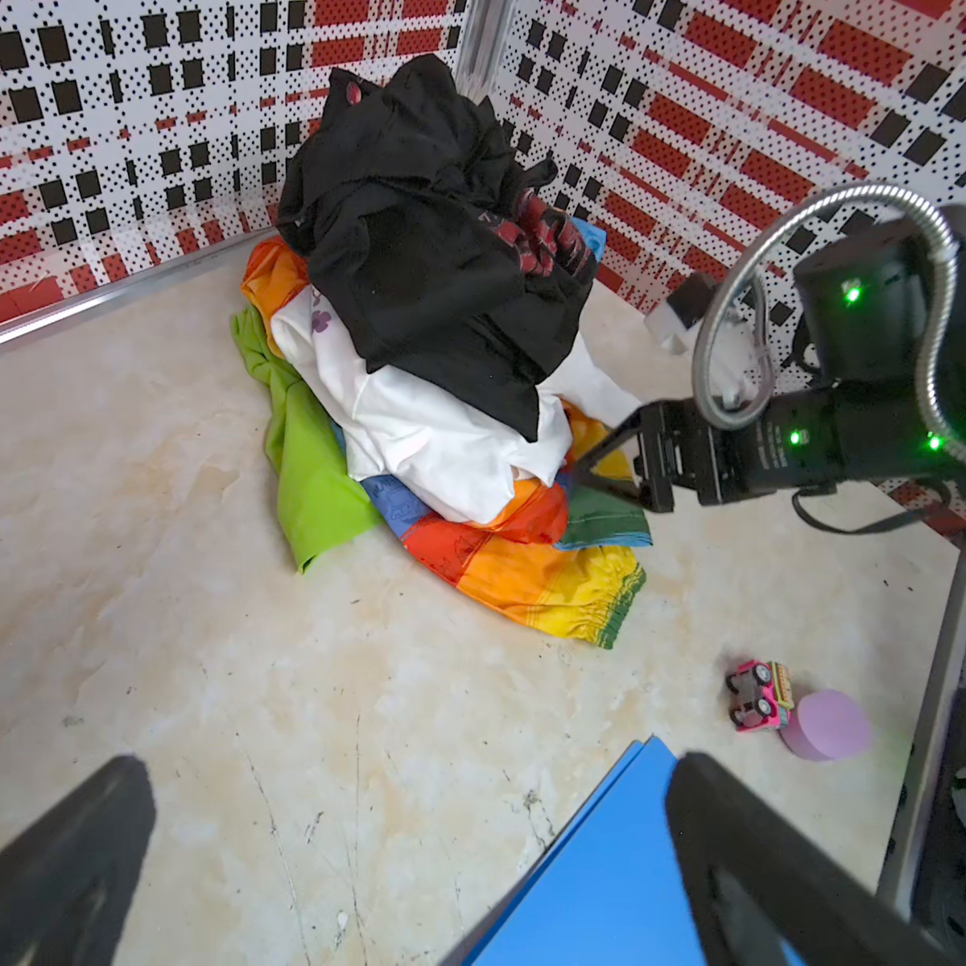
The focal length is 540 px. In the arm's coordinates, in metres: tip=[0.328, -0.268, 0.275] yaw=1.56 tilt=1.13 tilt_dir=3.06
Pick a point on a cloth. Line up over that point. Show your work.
Cloth: at (325, 505)
Spot straight below the gripper: (330, 881)
Gap right in the image: about -0.021 m
Gap up in the image: about 0.209 m
Image right, in the arm's axes = (cos(yaw), sin(yaw)) = (cos(1.56), sin(1.56)) = (0.011, 1.000)
Image up, in the arm's axes = (-sin(yaw), cos(yaw)) = (-1.000, 0.011)
Move = gap right * image right + gap up * image up = -0.021 * (0.011, 1.000) + 0.209 * (-1.000, 0.011) = (-0.209, -0.019) m
New position = tip + move = (0.328, -0.268) + (-0.209, -0.019) = (0.119, -0.287) m
Length of the move = sqrt((-0.209)^2 + (-0.019)^2) = 0.210 m
Already lined up (within 0.02 m)? 0.210 >= 0.02, so no
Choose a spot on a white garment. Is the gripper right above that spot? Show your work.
White garment: at (416, 434)
Spot straight below the gripper: (330, 881)
Gap right in the image: about 0.036 m
Gap up in the image: about 0.232 m
Image right, in the arm's axes = (cos(yaw), sin(yaw)) = (cos(1.56), sin(1.56)) = (0.011, 1.000)
Image up, in the arm's axes = (-sin(yaw), cos(yaw)) = (-1.000, 0.011)
Move = gap right * image right + gap up * image up = 0.036 * (0.011, 1.000) + 0.232 * (-1.000, 0.011) = (-0.232, 0.039) m
New position = tip + move = (0.328, -0.268) + (-0.232, 0.039) = (0.096, -0.229) m
Length of the move = sqrt((-0.232)^2 + 0.039^2) = 0.235 m
Lined up (within 0.02 m)? 0.235 >= 0.02, so no
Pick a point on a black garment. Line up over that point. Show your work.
Black garment: at (406, 183)
Spot straight below the gripper: (330, 881)
Gap right in the image: about 0.011 m
Gap up in the image: about 0.331 m
Image right, in the arm's axes = (cos(yaw), sin(yaw)) = (cos(1.56), sin(1.56)) = (0.011, 1.000)
Image up, in the arm's axes = (-sin(yaw), cos(yaw)) = (-1.000, 0.011)
Move = gap right * image right + gap up * image up = 0.011 * (0.011, 1.000) + 0.331 * (-1.000, 0.011) = (-0.331, 0.015) m
New position = tip + move = (0.328, -0.268) + (-0.331, 0.015) = (-0.003, -0.253) m
Length of the move = sqrt((-0.331)^2 + 0.015^2) = 0.331 m
Already lined up (within 0.02 m)? 0.331 >= 0.02, so no
